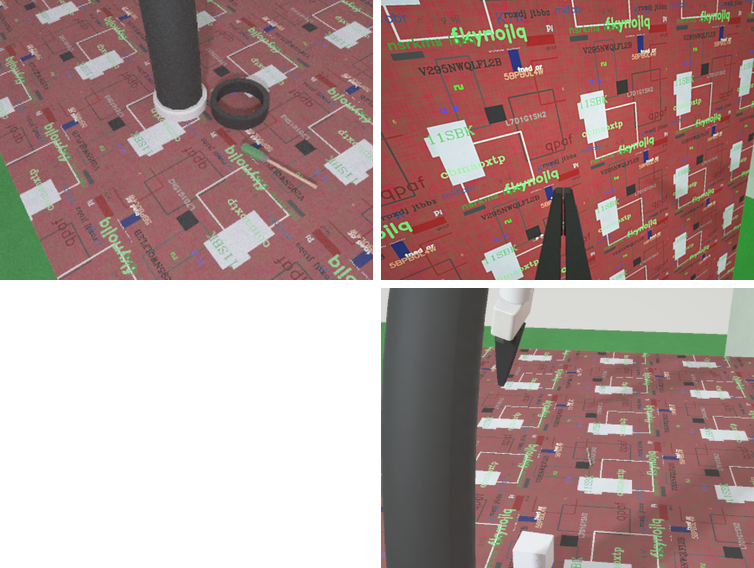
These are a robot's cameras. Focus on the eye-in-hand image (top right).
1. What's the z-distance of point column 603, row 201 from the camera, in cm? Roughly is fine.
Approximately 33cm
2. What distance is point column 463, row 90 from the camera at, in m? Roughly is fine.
Approximately 0.21m
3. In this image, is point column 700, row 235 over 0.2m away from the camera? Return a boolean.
True
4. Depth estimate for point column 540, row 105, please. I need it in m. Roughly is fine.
Approximately 0.24m
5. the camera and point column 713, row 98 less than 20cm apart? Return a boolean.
False
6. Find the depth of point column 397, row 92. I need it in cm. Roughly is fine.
Approximately 19cm
